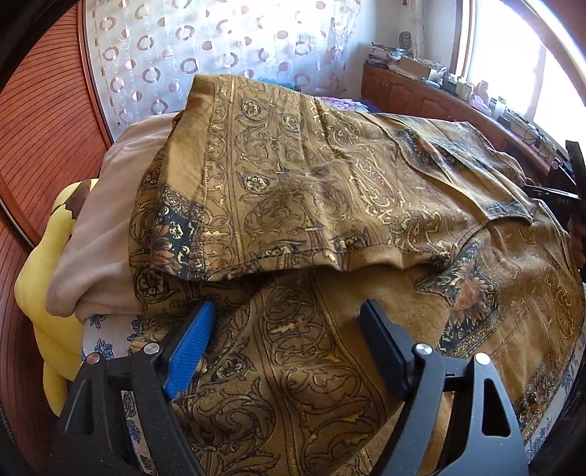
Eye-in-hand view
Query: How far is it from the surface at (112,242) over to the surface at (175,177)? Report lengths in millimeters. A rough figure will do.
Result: About 57 millimetres
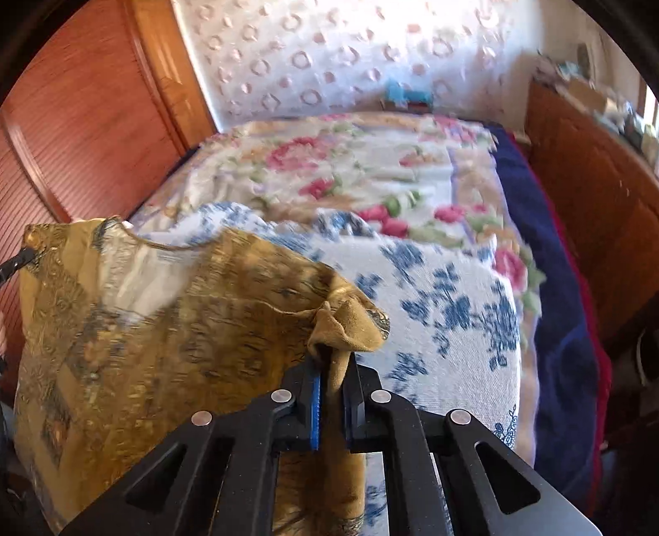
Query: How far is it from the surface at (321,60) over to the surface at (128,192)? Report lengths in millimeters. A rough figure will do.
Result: About 1368 millimetres
